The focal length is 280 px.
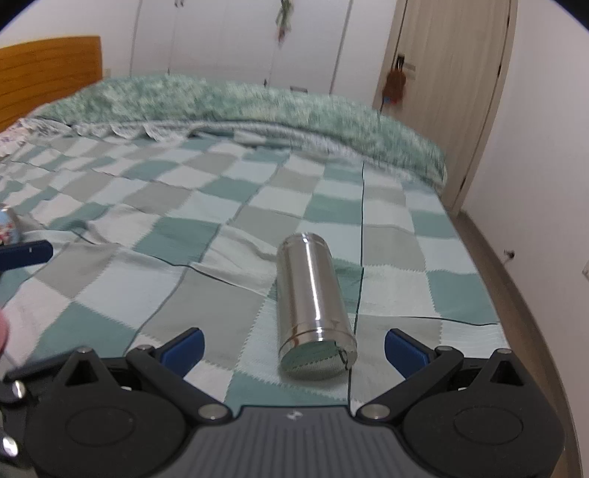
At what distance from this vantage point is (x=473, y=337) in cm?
25.5

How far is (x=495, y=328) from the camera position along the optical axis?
0.870 ft

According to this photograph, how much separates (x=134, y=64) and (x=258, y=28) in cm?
115.5

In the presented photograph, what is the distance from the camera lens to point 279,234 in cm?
40.0

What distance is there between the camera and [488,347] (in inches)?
9.50

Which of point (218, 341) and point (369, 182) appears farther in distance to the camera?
point (369, 182)

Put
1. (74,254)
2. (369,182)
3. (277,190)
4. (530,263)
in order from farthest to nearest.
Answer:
(530,263) → (369,182) → (277,190) → (74,254)

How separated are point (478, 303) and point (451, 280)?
53 millimetres

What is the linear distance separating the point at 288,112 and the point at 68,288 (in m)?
0.735

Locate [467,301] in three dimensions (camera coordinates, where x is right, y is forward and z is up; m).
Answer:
(0.230, 0.306, -0.078)

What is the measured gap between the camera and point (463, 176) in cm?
185.1

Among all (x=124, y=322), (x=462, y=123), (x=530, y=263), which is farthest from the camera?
(x=462, y=123)

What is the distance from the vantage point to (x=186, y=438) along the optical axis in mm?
40

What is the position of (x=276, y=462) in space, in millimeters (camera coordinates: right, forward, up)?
(-3, 35, -37)

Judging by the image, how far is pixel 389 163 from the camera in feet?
2.525

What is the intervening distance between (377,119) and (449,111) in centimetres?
125.3

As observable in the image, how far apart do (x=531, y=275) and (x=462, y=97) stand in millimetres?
1321

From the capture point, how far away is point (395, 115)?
174.3 centimetres

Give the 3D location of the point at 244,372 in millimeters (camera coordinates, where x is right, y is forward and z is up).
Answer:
(-43, 211, -112)

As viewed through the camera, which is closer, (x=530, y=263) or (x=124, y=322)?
(x=124, y=322)

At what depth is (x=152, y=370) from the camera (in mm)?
74

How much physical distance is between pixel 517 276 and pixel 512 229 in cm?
30.2

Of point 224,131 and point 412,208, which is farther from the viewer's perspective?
point 224,131
